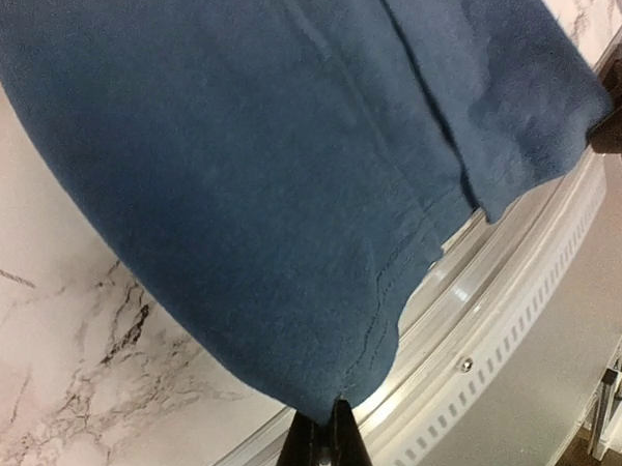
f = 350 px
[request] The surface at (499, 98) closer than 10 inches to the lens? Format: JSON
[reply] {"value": true}
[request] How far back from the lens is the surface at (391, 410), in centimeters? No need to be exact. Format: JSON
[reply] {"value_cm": 18}
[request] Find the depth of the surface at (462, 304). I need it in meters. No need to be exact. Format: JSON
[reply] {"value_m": 0.19}
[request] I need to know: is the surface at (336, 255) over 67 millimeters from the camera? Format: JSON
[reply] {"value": true}
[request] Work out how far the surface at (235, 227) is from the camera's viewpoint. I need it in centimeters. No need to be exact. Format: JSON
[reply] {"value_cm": 12}
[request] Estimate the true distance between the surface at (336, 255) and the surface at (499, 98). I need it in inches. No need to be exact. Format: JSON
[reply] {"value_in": 5}
